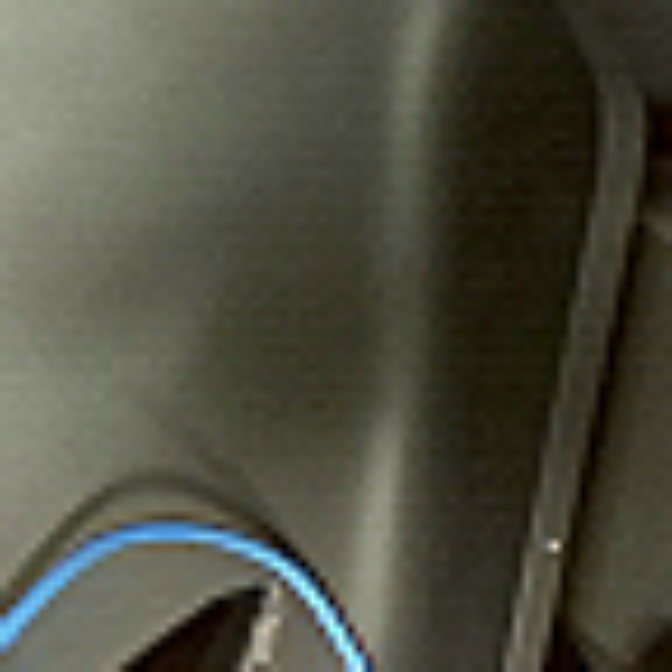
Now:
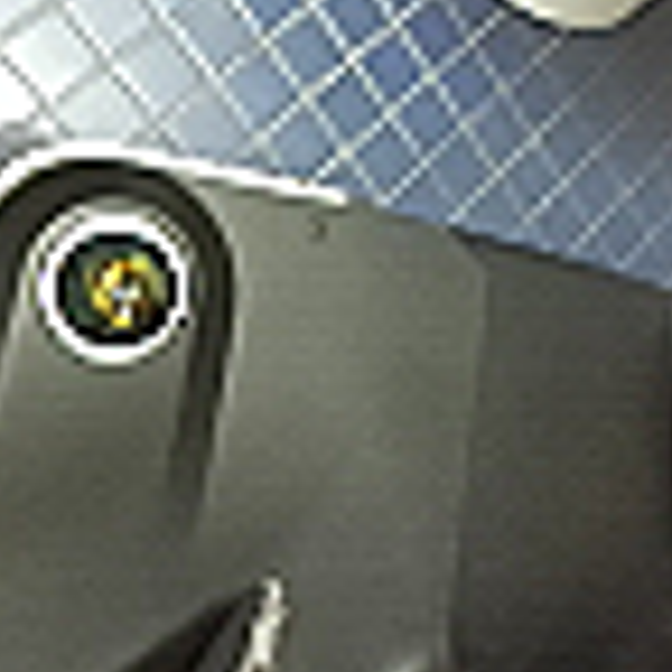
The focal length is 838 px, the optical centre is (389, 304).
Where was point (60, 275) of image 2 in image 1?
out of view
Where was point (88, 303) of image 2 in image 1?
out of view
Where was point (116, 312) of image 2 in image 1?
out of view
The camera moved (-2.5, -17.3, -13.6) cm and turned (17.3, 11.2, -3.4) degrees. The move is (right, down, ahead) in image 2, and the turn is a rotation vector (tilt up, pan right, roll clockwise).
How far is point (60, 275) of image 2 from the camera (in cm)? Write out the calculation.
Same point in image 1: out of view, so can't triangulate
Estimated depth ≈ 30.7 cm
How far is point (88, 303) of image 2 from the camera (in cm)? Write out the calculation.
Same point in image 1: out of view, so can't triangulate
Estimated depth ≈ 30.9 cm
